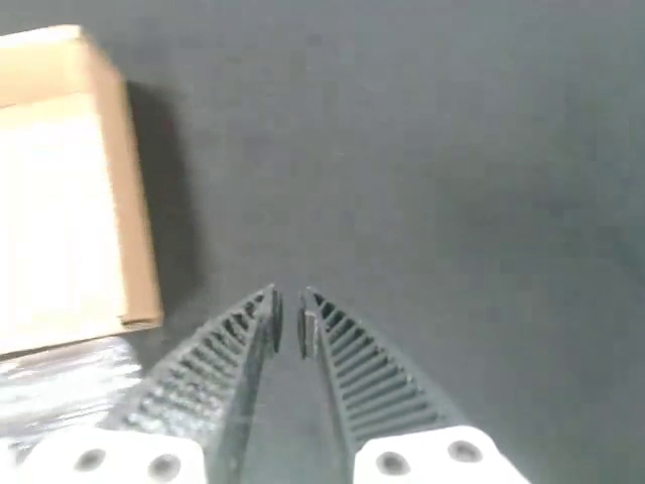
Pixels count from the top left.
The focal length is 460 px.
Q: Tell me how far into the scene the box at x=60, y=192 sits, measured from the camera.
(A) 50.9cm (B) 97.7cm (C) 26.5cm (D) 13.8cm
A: C
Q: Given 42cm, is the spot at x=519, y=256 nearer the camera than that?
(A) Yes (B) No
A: A
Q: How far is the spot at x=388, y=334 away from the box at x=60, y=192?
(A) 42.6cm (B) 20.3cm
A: B
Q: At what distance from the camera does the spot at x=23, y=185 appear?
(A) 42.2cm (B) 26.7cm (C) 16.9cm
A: B
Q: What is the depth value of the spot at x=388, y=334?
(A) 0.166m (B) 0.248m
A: B
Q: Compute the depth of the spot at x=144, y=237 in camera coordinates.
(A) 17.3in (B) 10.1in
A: B
